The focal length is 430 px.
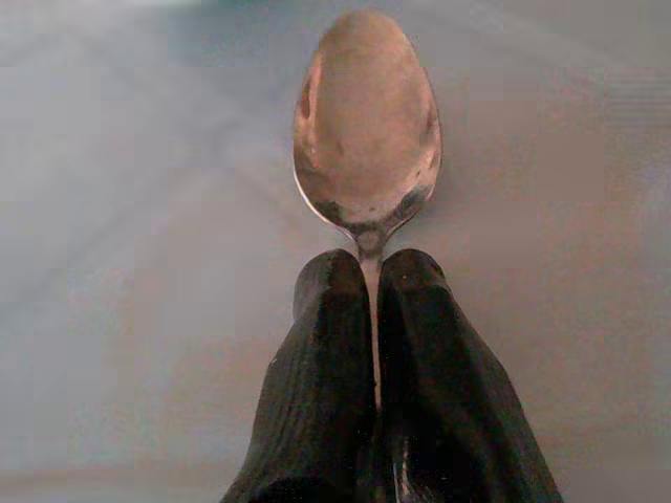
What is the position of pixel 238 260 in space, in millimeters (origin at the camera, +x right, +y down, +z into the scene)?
(-25, 4, 115)

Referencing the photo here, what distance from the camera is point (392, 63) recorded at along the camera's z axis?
0.115m

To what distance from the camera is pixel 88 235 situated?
120 mm

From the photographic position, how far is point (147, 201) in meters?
0.124

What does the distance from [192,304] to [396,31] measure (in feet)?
0.301

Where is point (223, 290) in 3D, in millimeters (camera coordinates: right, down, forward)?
(-28, 12, 111)

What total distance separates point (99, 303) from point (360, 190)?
74 mm

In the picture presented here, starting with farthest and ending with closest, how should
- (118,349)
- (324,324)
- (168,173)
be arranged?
1. (168,173)
2. (118,349)
3. (324,324)

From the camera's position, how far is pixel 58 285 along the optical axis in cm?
11.2

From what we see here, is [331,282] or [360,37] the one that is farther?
[360,37]

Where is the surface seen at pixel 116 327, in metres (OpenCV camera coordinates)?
(-0.054, 0.021, 0.106)

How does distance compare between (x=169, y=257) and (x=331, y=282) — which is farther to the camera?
(x=169, y=257)

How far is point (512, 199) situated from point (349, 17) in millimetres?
68

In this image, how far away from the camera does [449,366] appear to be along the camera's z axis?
61 mm

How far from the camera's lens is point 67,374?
0.100m

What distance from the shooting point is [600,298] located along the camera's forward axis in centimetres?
10.0

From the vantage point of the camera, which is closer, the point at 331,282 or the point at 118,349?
the point at 331,282

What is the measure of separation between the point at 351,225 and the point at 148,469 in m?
0.071

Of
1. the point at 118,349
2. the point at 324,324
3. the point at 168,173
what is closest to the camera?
the point at 324,324

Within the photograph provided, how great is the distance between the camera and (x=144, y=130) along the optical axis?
0.453 ft

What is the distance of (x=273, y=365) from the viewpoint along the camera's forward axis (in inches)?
2.64

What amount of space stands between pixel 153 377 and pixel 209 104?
8.8cm
